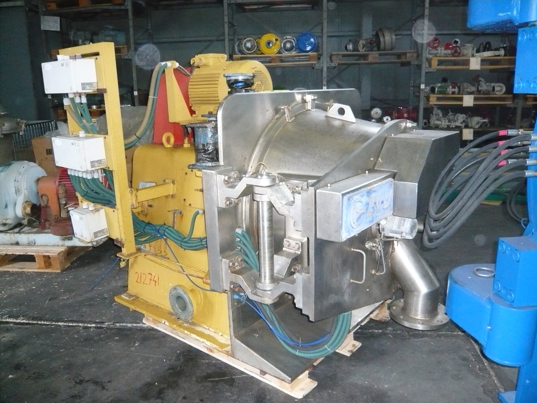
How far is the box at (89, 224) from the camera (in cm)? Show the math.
Opposite edges: (81, 207), (88, 242)
True span ≈ 18.4 cm
Span in pixels = √((88 - 81)² + (242 - 207)²) = 36 px
Focal length ≈ 430 px
Distance from the camera = focal length × true span / span in pixels = 430 × 18.4 / 36 = 219.8 cm
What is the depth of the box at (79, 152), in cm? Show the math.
Opposite edges: (53, 151), (105, 151)
True span ≈ 25.9 cm
Span in pixels = 105 - 53 = 52 px
Distance from the camera = focal length × true span / span in pixels = 430 × 25.9 / 52 = 214.2 cm
